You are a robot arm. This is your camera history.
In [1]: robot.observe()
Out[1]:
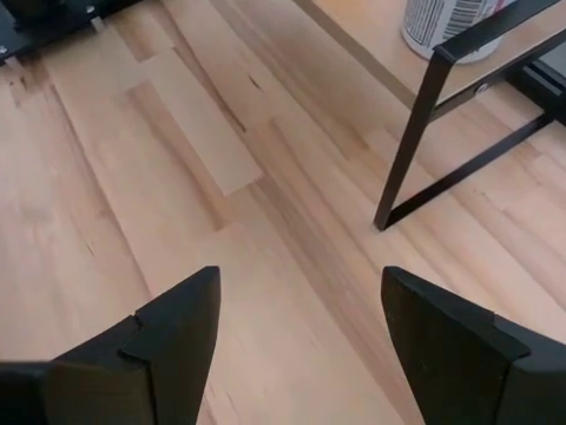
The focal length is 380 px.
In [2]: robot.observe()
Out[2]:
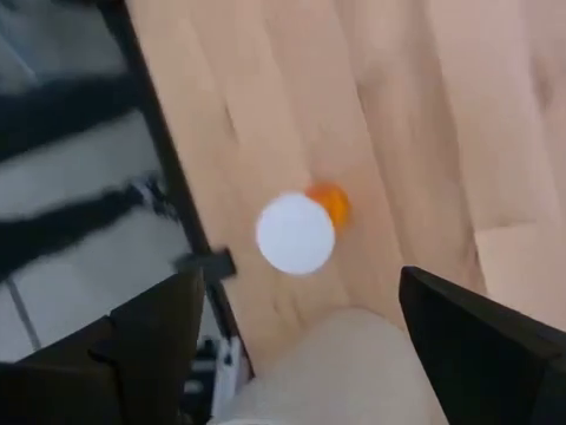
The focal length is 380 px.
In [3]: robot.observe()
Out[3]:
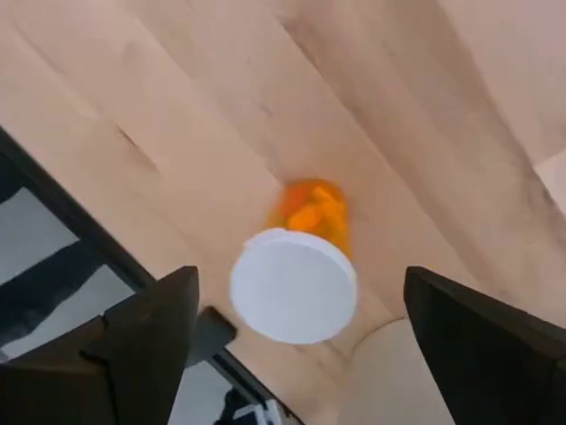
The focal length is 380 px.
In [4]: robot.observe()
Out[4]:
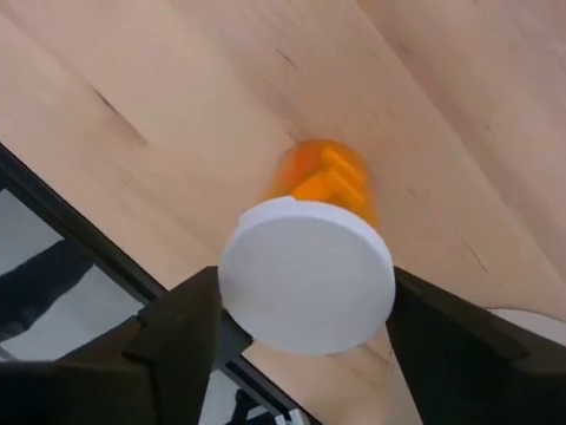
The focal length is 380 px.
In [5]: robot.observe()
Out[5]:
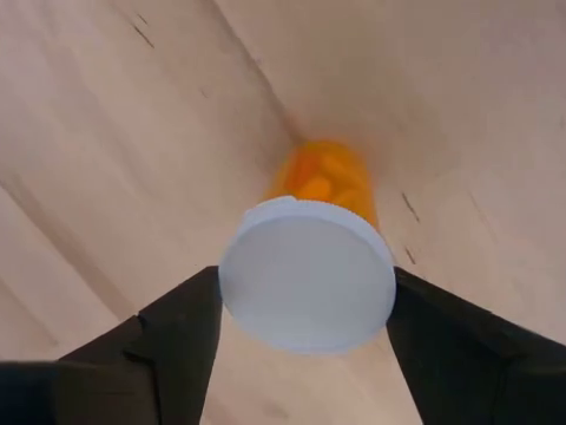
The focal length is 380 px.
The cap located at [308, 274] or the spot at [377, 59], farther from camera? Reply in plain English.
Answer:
Out of the cap located at [308, 274] and the spot at [377, 59], the one further from the camera is the spot at [377, 59].
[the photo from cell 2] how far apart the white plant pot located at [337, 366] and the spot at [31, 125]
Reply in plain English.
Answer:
The segment joining the white plant pot located at [337, 366] and the spot at [31, 125] has a length of 34.9 cm.
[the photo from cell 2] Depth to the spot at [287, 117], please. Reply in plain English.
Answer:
The image puts the spot at [287, 117] at a depth of 27.1 cm.
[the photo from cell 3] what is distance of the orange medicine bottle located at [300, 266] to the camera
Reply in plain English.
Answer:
The orange medicine bottle located at [300, 266] lies at roughly 12.8 cm from the camera.
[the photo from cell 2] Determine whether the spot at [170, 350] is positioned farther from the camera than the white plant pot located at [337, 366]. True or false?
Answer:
False.
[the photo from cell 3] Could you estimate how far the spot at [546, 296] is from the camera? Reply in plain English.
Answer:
The spot at [546, 296] sits 19.2 cm from the camera.
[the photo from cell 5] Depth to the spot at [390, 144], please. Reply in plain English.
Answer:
The depth at the spot at [390, 144] is 15.4 cm.
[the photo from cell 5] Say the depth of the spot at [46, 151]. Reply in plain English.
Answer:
The spot at [46, 151] lies at roughly 17.8 cm from the camera.
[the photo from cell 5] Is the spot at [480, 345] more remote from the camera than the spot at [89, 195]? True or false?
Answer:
False.
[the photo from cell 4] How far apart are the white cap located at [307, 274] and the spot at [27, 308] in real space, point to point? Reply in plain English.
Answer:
The white cap located at [307, 274] and the spot at [27, 308] sit about 20.4 cm from each other.
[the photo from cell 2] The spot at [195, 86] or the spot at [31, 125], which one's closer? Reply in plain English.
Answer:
Between the spot at [31, 125] and the spot at [195, 86], the lens is nearest to the spot at [195, 86].
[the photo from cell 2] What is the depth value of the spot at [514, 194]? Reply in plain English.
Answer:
The camera is separated from the spot at [514, 194] by 23.2 cm.
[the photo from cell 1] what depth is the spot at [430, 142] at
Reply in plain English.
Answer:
The spot at [430, 142] is at a depth of 35.8 cm.
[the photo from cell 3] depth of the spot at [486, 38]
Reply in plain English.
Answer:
The estimated depth of the spot at [486, 38] from the camera is 14.7 cm.
